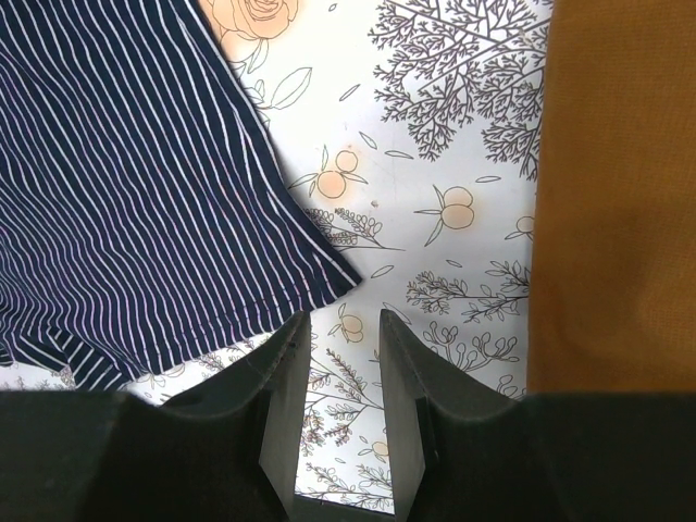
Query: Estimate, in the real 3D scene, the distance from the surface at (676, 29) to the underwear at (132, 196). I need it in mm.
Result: 203
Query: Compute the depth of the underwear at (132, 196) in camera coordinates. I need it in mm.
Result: 200
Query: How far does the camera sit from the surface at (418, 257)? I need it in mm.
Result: 159
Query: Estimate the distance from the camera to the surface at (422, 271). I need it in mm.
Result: 160
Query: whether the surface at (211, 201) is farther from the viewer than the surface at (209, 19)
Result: yes
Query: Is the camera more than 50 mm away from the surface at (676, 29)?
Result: yes
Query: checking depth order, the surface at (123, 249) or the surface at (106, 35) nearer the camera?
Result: surface at (106, 35)
